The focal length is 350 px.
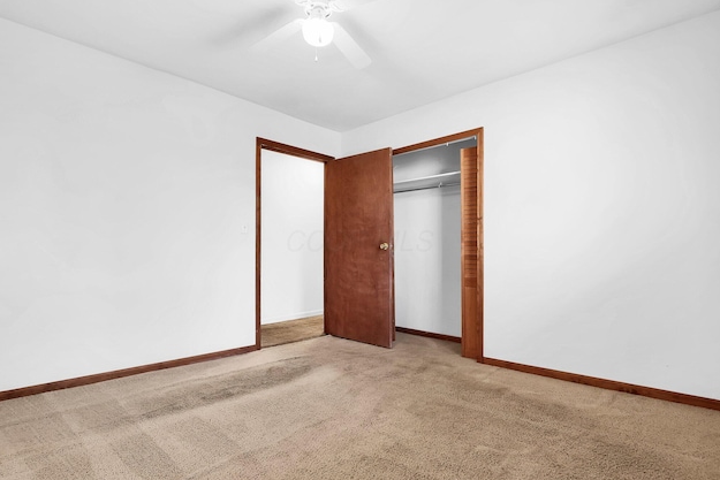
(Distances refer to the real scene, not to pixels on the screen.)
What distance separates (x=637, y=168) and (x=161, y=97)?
380 centimetres

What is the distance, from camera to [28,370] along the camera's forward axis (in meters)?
2.41

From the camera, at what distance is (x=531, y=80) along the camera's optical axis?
3025mm

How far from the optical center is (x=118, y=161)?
2.82 metres

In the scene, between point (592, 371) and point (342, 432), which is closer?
point (342, 432)

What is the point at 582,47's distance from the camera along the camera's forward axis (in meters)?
2.69

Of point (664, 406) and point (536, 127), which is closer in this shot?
point (664, 406)

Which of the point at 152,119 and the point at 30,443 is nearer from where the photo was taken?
the point at 30,443

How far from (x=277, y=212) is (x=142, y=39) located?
296cm

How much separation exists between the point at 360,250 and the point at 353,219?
1.23 feet

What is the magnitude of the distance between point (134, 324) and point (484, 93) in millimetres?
3640

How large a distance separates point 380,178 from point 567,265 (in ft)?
6.47

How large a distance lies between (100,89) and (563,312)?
4.03 metres

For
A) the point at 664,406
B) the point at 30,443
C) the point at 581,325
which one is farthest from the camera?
the point at 581,325

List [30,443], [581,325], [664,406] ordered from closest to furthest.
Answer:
[30,443]
[664,406]
[581,325]

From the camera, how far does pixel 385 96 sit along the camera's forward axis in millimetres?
3516

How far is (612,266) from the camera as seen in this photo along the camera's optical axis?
2.60 m

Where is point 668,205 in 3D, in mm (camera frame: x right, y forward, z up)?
(2097, 2411, 235)

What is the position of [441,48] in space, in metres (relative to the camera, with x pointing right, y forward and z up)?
(0.62, 2.68, 1.44)

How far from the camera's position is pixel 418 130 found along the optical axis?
3.80 metres

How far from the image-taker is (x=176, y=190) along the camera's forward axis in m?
3.13

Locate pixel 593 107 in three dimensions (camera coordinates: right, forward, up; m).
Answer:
(1.79, 2.71, 1.01)

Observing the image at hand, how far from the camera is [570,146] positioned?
2811 millimetres
